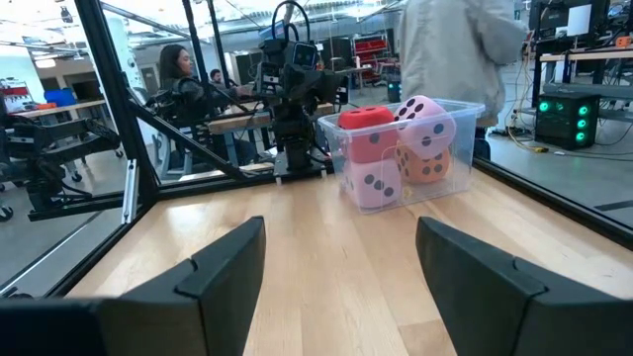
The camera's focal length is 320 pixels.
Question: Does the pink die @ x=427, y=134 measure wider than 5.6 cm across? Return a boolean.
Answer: True

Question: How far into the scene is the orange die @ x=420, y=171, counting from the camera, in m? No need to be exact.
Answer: Approximately 0.54 m.

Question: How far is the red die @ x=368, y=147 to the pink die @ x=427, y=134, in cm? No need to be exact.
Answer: Approximately 10 cm.

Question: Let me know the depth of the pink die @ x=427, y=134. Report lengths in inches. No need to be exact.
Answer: Approximately 20 in.

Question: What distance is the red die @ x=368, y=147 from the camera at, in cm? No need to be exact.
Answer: Approximately 50 cm.

